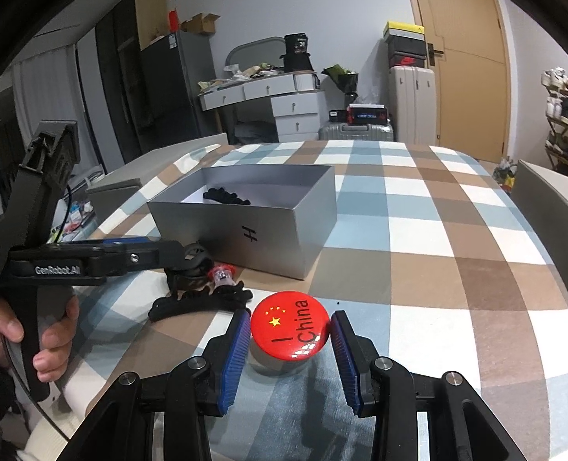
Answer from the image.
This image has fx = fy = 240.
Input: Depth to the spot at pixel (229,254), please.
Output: Approx. 215 millimetres.
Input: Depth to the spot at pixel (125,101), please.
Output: Approx. 1949 millimetres.
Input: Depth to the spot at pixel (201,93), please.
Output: Approx. 1736 millimetres.
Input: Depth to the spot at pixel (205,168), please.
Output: Approx. 302 millimetres.
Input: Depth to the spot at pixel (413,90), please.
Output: Approx. 1212 millimetres.
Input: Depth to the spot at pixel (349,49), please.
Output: Approx. 1554 millimetres.
